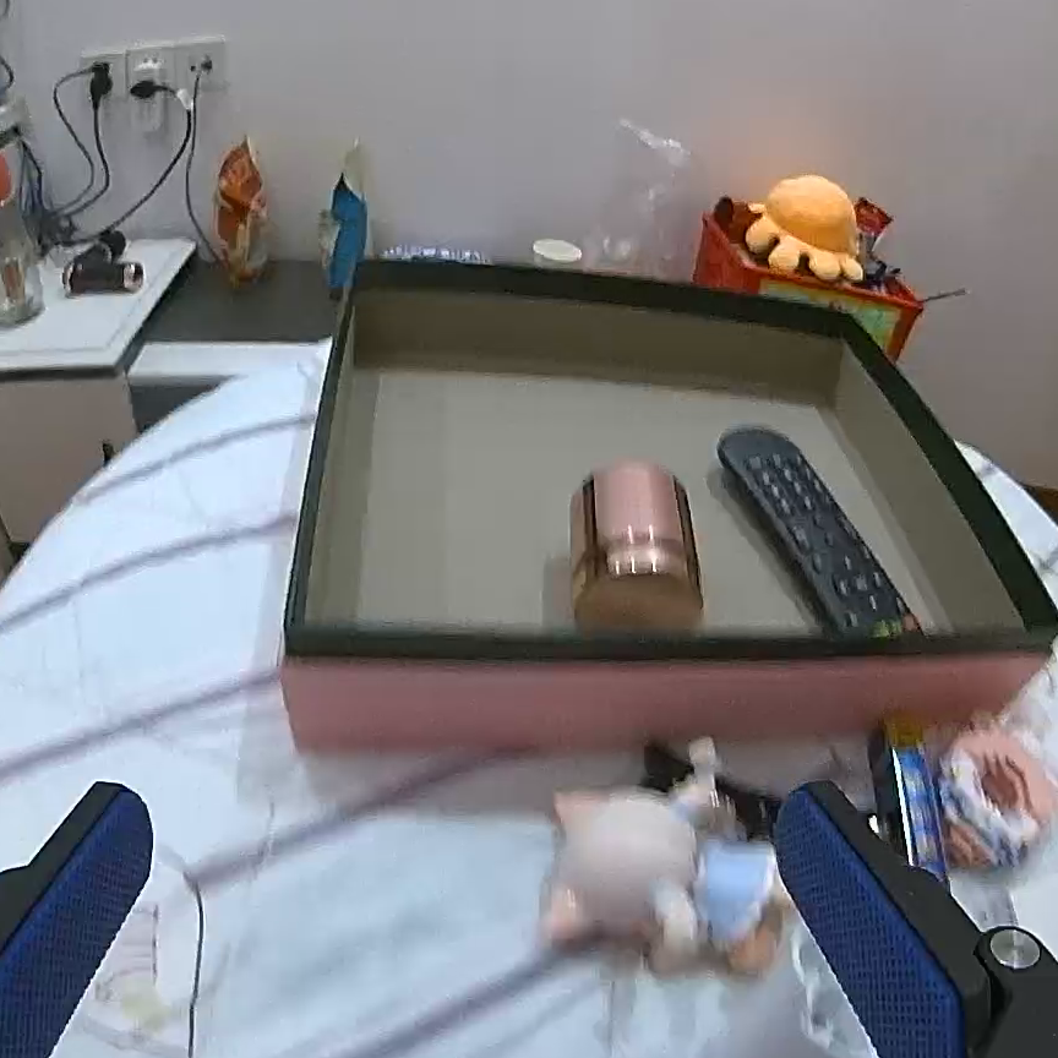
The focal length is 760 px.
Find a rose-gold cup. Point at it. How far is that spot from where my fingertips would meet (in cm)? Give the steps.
Where the fingertips would meet: at (455, 768), depth ≈ 13.1 cm
Rose-gold cup: at (634, 563), depth ≈ 24.0 cm
Ahead = object depth − fingertip depth = 24.0 − 13.1 = 10.9 cm
Right of the fingertips ≈ 5.8 cm
Down from the fingertips ≈ -3.7 cm
Total distance = √(ahead² + right² + down²) = √(10.9² + 5.8² + (-3.7)²) = 12.9 cm
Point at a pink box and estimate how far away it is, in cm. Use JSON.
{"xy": [478, 392], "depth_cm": 36.8}
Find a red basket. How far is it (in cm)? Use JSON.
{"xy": [723, 265], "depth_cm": 101.5}
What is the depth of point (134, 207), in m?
1.075
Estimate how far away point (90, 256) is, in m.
0.982
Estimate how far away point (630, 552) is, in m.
0.244
